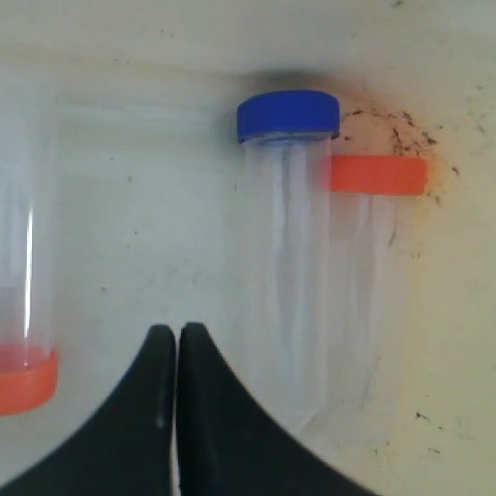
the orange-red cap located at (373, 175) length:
31 millimetres
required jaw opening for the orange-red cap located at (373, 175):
13 millimetres
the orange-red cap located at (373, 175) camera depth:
172 millimetres
